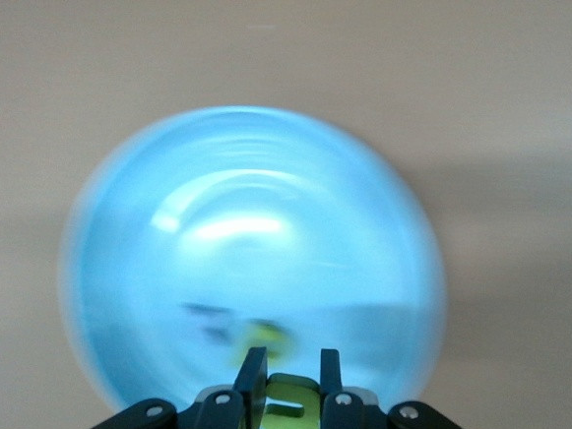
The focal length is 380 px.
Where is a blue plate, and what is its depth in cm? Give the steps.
Pixel: (237, 228)
Opposite edges: (63, 258), (438, 256)
Span in the image = √((438 - 63)² + (258 - 256)²) = 375 px
Real span ≈ 22.8 cm
Distance = focal length × real span / span in the image = 380 × 22.8 / 375 = 23.1 cm
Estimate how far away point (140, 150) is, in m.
0.200
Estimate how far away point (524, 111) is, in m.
0.198
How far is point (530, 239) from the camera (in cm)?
20.5
